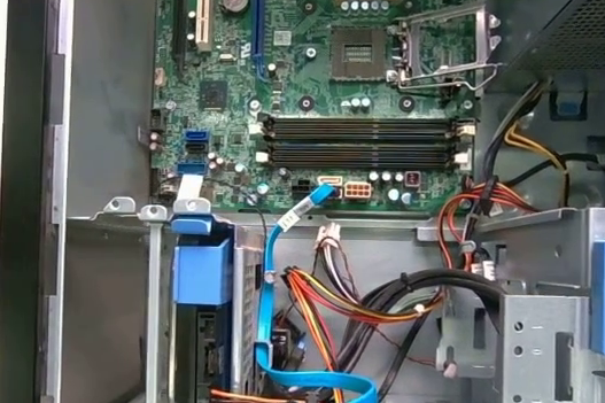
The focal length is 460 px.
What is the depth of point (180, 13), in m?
0.343
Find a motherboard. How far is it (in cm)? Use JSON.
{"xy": [303, 76], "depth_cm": 34.2}
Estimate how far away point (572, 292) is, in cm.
19.5
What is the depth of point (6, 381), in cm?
19.4
